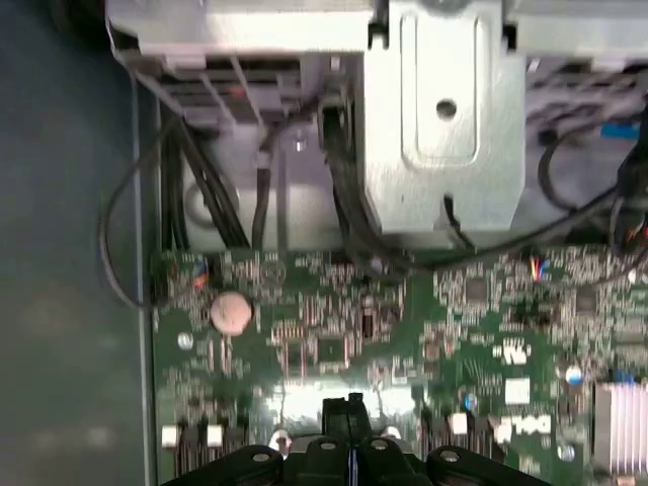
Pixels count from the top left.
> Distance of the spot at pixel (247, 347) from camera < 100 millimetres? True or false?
False.
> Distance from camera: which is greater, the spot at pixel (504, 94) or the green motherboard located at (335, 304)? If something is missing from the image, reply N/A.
The green motherboard located at (335, 304) sits farther back.
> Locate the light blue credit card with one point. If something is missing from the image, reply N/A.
N/A
